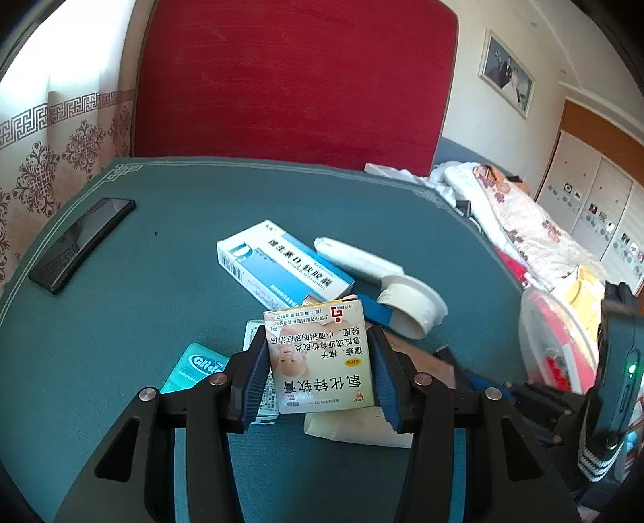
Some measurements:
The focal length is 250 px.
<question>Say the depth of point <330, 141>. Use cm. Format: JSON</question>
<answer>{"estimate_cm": 111.3}</answer>
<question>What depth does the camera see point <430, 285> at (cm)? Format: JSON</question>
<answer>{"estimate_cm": 26.7}</answer>
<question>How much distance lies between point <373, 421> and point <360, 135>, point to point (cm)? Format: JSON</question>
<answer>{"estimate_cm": 130.7}</answer>
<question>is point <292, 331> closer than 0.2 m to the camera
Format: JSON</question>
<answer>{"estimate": true}</answer>
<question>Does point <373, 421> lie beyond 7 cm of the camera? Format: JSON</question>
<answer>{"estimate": true}</answer>
